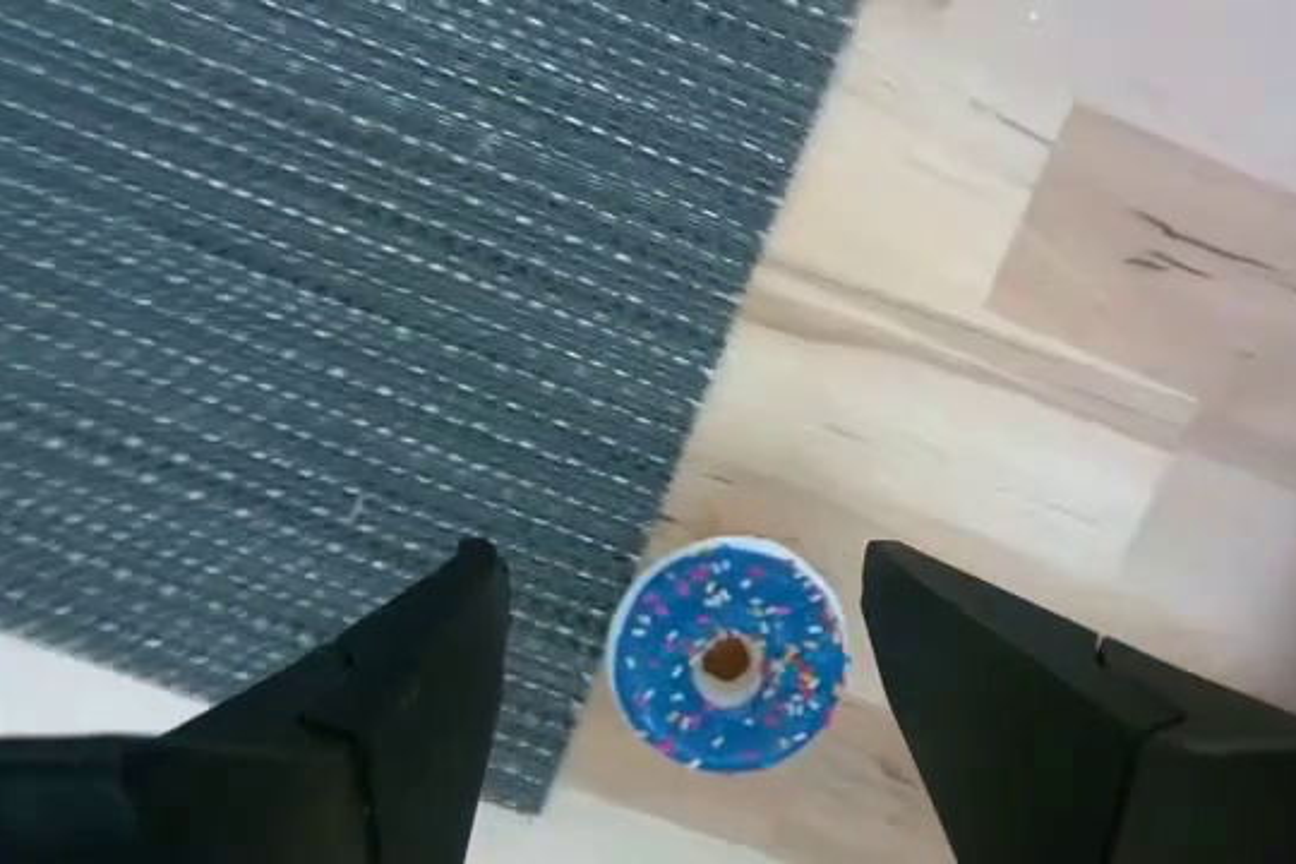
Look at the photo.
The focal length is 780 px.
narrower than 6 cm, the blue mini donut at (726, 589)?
Yes.

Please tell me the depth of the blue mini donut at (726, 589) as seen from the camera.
~15.3 cm.

